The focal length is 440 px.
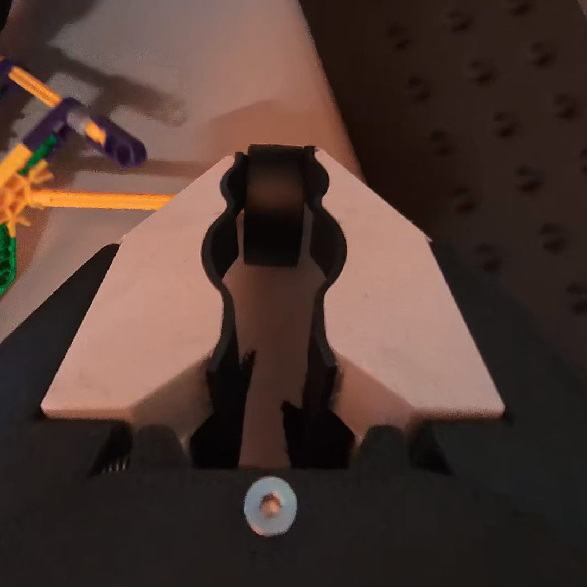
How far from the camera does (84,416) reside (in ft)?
0.22

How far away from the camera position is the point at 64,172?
174mm

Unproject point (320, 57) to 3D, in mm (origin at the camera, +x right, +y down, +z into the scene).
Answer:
(11, -101, 169)

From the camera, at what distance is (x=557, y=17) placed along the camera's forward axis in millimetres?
149

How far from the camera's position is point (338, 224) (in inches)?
3.89

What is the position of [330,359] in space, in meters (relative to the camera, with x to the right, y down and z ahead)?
(0.006, 0.009, 0.074)

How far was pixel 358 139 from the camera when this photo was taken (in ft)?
0.54

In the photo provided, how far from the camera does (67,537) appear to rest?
5.2cm

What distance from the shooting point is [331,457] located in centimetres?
17.8

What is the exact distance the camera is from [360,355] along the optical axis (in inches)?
2.94

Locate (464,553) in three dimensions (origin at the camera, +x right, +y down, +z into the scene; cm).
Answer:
(1.8, 2.6, 5.3)

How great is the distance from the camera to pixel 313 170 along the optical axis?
12.2 centimetres
